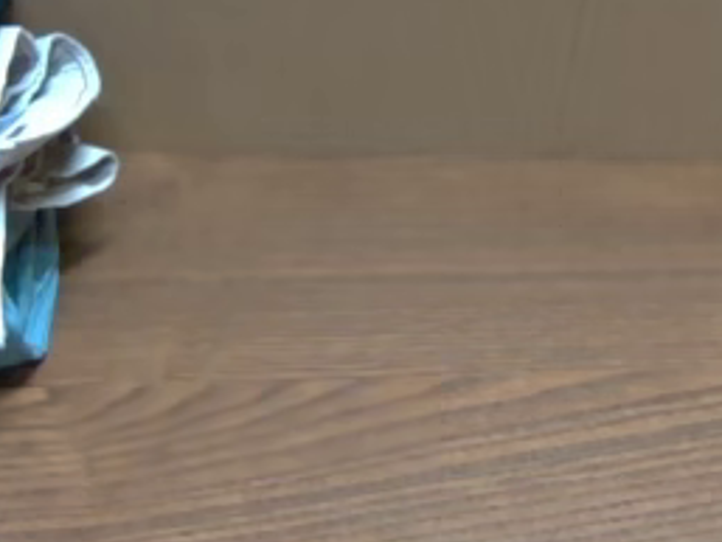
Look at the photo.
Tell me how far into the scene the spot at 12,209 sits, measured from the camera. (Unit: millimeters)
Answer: about 414 mm
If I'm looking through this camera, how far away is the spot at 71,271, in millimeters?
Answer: about 483 mm
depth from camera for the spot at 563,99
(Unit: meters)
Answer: about 0.61 m
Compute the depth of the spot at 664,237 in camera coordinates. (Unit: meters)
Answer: about 0.53 m
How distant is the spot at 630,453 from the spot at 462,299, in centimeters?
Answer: about 13 cm
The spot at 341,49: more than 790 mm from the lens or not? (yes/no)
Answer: no
